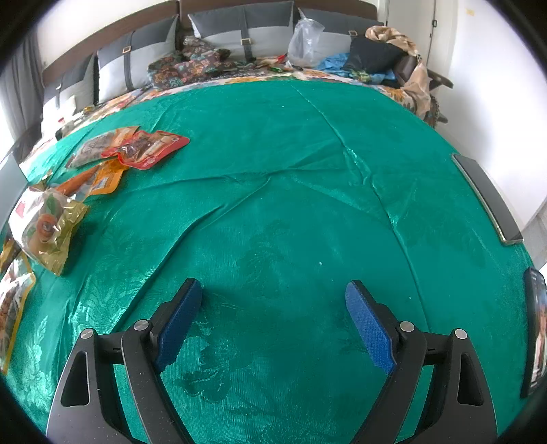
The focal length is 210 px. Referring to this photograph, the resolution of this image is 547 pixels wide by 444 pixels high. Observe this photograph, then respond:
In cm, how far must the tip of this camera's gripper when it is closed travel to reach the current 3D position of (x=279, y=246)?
2.5

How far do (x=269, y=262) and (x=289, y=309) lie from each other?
32 mm

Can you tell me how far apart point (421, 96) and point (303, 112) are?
2.927 ft

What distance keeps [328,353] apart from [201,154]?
0.206m

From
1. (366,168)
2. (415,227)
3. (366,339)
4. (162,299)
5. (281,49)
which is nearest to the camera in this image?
(366,339)

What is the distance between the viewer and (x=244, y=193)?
166 millimetres

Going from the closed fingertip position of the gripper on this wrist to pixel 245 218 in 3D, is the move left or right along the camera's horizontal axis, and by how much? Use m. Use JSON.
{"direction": "left", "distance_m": 0.020}

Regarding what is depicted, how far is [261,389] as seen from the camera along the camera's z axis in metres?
0.084

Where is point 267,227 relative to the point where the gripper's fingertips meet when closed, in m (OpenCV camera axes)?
(-0.003, -0.035, 0.016)

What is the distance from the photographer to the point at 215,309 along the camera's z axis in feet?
0.363

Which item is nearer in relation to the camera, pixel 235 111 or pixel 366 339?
pixel 366 339

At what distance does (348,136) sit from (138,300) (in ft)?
0.865

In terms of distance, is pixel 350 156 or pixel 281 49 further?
pixel 281 49

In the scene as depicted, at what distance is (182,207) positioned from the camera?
0.158m

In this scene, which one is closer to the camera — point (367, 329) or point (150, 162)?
point (367, 329)

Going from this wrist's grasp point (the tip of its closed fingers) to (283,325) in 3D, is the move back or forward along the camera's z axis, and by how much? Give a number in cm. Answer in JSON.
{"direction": "back", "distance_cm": 2.4}

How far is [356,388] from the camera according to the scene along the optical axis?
0.081 meters

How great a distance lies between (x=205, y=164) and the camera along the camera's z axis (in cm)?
19.2

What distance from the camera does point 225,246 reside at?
0.136 m

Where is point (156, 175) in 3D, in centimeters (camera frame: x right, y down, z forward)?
(-11.4, -5.1, 18.6)

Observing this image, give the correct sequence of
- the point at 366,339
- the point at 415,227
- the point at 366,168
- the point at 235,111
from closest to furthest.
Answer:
the point at 366,339 → the point at 415,227 → the point at 366,168 → the point at 235,111

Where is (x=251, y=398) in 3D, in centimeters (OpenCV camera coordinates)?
(-1.0, 8.7, 8.1)

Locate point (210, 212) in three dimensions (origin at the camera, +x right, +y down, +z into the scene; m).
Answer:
(-0.045, -0.010, 0.154)

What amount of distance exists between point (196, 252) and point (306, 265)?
7.2 centimetres

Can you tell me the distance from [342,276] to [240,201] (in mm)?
92

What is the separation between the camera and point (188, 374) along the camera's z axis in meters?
0.086

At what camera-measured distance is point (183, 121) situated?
10.42 inches
